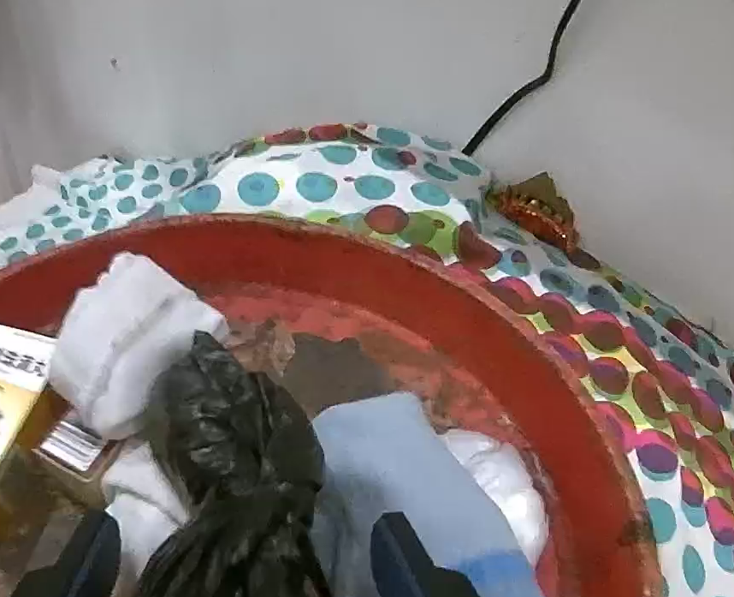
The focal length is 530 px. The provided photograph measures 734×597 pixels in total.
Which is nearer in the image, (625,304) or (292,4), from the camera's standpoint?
(625,304)

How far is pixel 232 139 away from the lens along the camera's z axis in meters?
0.518

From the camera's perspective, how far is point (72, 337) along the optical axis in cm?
14.3

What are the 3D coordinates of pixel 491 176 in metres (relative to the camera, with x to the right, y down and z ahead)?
(0.097, -0.093, 0.387)

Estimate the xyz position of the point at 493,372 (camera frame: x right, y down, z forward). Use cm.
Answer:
(6.0, 3.3, 24.3)

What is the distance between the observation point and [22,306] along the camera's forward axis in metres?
0.211

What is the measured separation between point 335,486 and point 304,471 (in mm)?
23

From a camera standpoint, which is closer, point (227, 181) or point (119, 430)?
point (119, 430)

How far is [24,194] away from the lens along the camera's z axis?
1.816 ft

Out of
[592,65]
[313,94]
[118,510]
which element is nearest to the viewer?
[118,510]

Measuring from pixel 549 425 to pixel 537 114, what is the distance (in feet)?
0.735

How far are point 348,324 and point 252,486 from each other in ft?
0.521

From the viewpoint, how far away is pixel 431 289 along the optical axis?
0.253 meters

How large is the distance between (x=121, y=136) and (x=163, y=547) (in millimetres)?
654

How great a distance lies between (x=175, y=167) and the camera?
55.2 centimetres

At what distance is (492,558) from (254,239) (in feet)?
0.629

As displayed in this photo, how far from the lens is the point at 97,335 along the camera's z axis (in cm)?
14.3

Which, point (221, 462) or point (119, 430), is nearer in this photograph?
point (221, 462)

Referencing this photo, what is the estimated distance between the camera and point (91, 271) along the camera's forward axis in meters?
0.233

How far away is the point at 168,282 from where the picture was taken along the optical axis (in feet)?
0.534

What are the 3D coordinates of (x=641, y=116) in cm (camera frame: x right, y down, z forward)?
(18.6, -12.3, 30.0)

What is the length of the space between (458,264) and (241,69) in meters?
0.297

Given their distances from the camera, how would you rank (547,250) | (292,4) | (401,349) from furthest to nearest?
1. (292,4)
2. (547,250)
3. (401,349)
